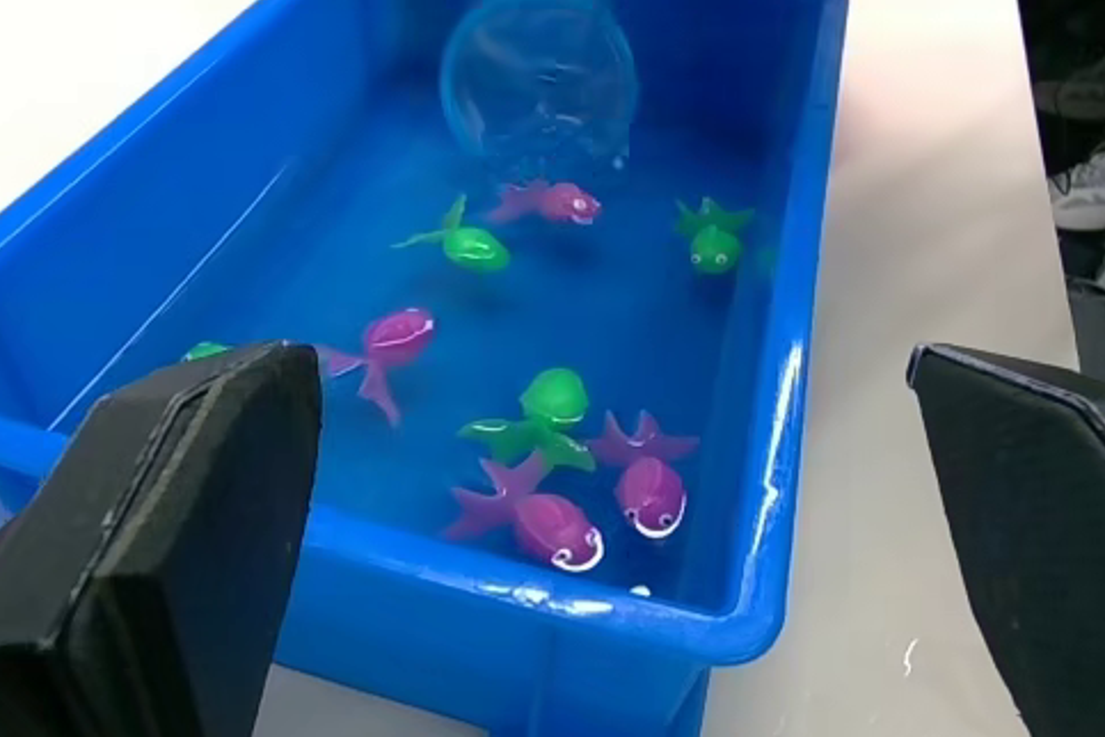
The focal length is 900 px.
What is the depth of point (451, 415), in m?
0.25
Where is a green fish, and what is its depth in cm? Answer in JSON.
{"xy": [472, 246], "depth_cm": 29.4}
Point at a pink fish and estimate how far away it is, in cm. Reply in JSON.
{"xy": [552, 200], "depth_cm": 31.6}
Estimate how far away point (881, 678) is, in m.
0.22
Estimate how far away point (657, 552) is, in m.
0.23
